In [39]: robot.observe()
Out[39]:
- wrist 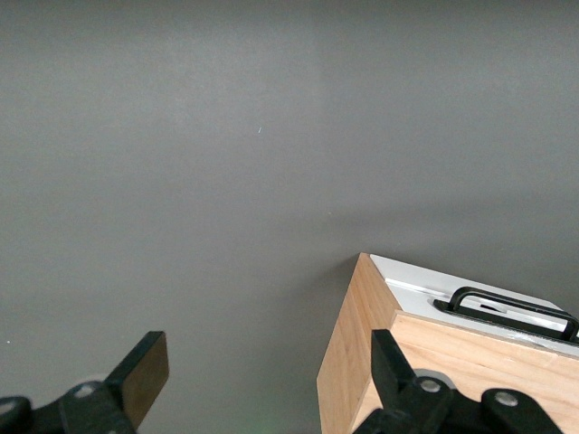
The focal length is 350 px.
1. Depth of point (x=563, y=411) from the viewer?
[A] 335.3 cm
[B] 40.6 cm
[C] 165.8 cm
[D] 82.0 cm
[B]
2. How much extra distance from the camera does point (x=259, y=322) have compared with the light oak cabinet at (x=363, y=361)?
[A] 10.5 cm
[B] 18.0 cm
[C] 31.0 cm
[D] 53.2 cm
[B]
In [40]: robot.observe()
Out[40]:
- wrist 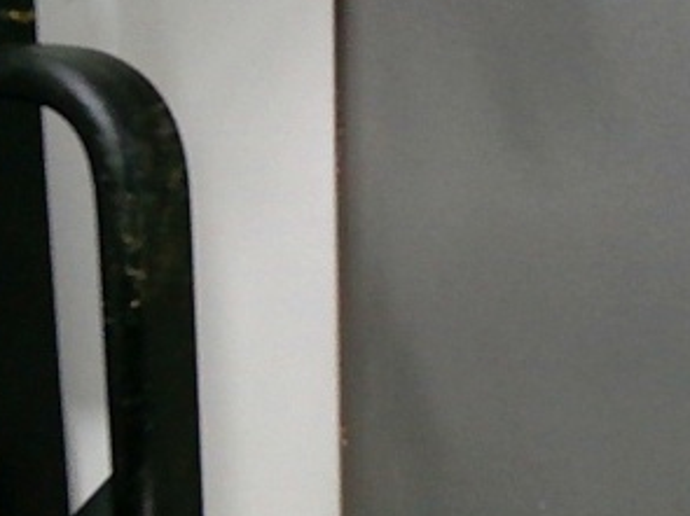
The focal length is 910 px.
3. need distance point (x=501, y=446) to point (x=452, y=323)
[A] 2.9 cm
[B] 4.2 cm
[B]
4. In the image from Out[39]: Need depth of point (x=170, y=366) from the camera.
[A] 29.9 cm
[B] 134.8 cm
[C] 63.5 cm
[C]
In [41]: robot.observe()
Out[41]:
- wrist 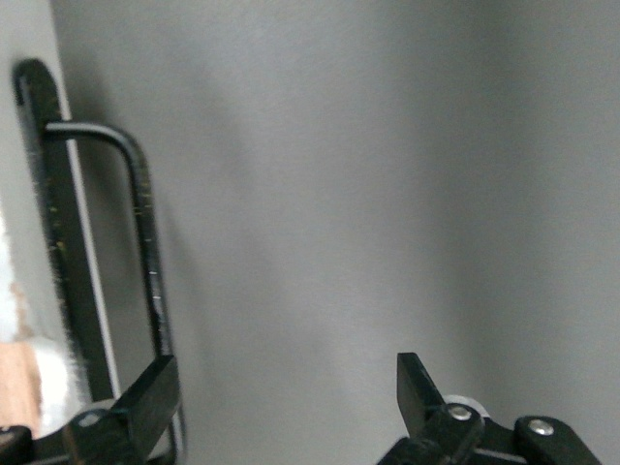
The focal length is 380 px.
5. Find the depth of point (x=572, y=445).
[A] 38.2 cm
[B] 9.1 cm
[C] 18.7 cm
[B]
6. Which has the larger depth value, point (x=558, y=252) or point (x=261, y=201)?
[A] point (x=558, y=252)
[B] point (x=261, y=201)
[A]
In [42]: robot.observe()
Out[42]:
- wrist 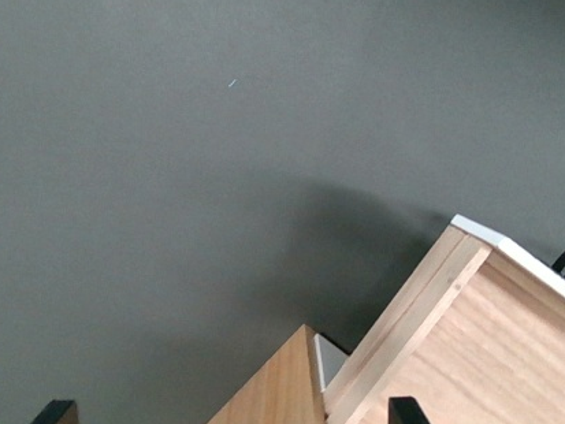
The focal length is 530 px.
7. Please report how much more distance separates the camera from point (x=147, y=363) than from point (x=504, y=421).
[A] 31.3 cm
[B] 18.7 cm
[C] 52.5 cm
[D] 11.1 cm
[D]
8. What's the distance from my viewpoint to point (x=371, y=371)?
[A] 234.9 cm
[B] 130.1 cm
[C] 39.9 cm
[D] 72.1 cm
[C]
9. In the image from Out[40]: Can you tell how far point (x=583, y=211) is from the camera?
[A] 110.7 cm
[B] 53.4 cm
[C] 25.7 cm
[C]
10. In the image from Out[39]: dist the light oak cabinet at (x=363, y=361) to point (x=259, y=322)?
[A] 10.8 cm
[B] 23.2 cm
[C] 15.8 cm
[B]
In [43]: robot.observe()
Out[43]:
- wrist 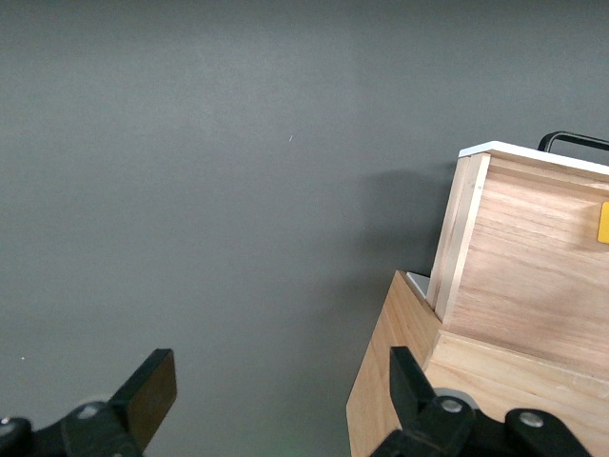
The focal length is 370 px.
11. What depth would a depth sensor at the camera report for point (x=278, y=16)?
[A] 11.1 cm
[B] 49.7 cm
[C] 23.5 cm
[B]
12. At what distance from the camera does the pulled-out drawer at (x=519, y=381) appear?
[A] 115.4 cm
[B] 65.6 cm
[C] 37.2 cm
[C]
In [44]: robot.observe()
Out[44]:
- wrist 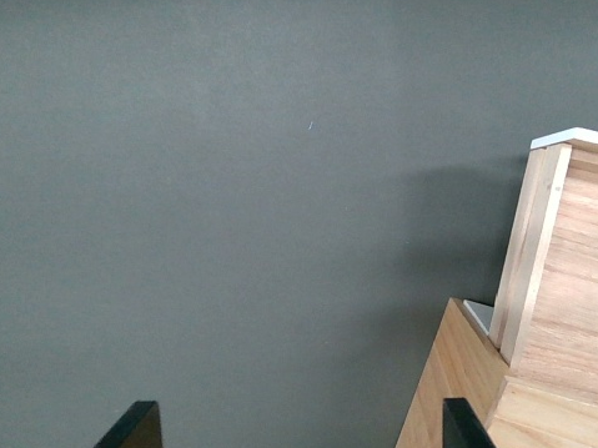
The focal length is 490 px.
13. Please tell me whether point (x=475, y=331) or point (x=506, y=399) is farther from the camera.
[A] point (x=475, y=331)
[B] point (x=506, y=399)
[A]
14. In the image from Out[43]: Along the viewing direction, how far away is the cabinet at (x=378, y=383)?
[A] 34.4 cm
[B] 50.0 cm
[B]
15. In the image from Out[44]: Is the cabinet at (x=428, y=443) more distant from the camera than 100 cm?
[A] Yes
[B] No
[B]
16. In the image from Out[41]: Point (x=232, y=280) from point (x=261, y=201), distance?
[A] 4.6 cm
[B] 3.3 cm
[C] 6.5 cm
[C]
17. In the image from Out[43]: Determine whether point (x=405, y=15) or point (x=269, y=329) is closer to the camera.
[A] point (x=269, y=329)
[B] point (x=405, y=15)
[B]
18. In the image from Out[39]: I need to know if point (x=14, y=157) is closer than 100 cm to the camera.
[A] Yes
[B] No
[A]
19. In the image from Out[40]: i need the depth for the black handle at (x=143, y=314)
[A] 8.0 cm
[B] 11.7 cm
[B]
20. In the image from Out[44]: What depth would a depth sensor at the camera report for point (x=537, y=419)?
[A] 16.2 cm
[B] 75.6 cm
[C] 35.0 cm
[C]
